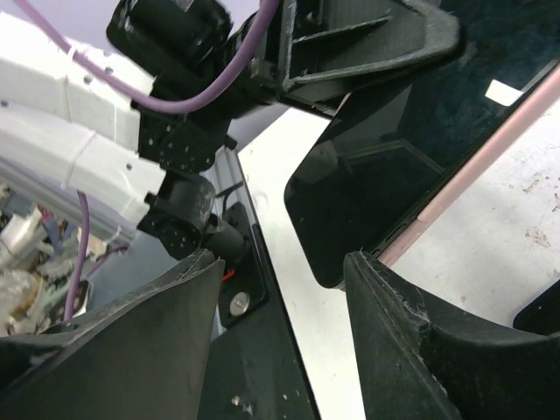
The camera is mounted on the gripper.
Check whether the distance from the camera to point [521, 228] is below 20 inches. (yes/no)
Yes
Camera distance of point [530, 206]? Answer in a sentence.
The depth of point [530, 206] is 305 millimeters.
